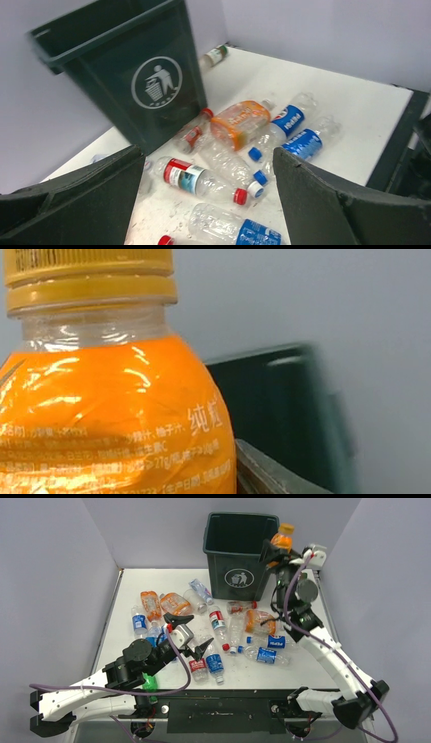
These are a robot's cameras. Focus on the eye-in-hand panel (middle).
Prompt: the surface at x=145, y=331 or the surface at x=265, y=446 nearer to camera
Response: The surface at x=145, y=331

Prompt: Between the bottle at x=108, y=489 and the surface at x=348, y=376, what's closest to the camera?
Response: The bottle at x=108, y=489

Prompt: Can you estimate how far the surface at x=287, y=374 is from the surface at x=361, y=324?
Response: 9.7 centimetres

Prompt: Guess how far the surface at x=253, y=262 is from the lens.
Response: 54.2 centimetres

